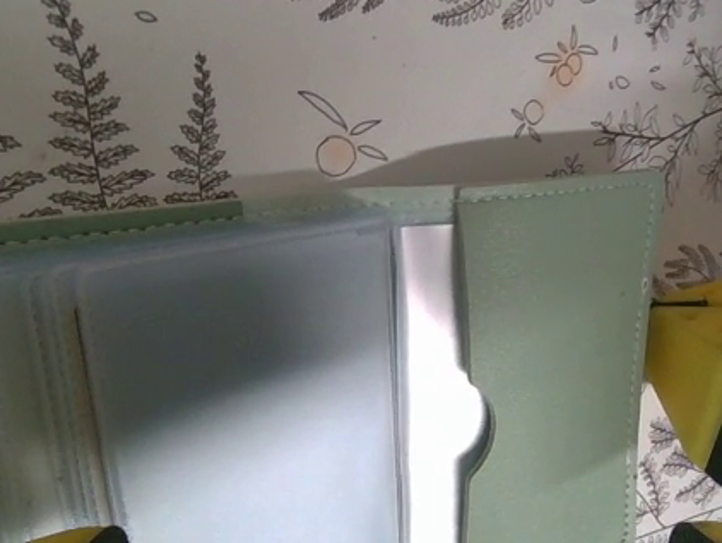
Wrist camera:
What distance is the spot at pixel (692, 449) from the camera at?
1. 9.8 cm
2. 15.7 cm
2
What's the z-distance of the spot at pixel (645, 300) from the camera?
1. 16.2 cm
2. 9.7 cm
1
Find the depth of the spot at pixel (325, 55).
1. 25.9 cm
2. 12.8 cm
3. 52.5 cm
2
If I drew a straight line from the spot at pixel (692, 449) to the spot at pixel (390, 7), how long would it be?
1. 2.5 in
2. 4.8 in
2
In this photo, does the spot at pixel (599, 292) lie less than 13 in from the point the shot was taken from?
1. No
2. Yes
2
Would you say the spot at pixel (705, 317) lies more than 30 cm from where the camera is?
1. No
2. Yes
1
